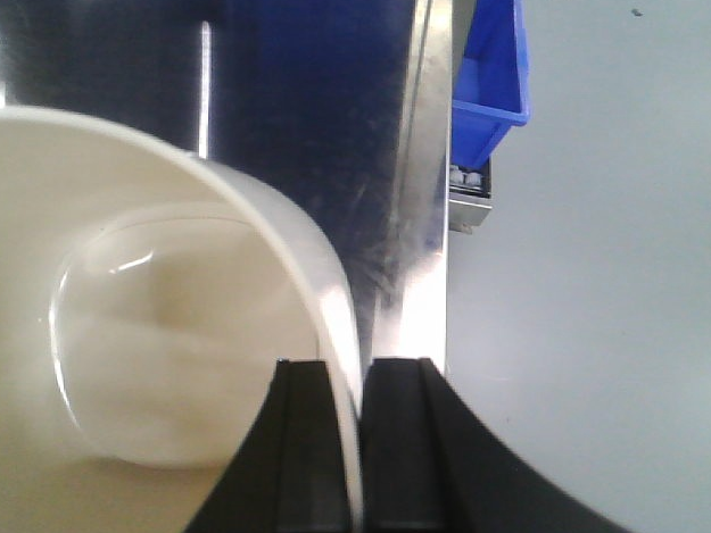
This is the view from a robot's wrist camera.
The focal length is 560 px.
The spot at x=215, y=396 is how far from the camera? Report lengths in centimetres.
Approx. 17.8 cm
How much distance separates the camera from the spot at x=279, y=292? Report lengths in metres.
Approx. 0.176 m
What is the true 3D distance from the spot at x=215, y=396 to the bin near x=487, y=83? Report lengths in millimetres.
Approx. 1082 mm
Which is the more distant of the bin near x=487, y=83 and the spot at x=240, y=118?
The bin near x=487, y=83
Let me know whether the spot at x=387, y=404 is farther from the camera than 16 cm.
No
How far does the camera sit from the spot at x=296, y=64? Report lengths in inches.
Approx. 15.9 in
